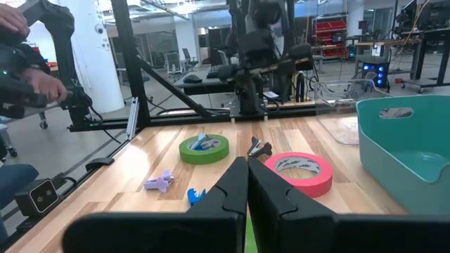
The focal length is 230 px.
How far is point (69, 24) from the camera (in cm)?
74.8
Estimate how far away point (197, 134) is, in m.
0.683
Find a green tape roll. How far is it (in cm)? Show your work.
Position in the image: (211, 155)
Edges: (180, 153), (228, 146)
Apparent span = sqrt((228 - 180)**2 + (153 - 146)**2) = 49 px
Real span ~ 11.1 cm
Distance = focal length * real span / apparent span = 230 * 11.1 / 49 = 52.1 cm
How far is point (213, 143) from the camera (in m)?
0.552
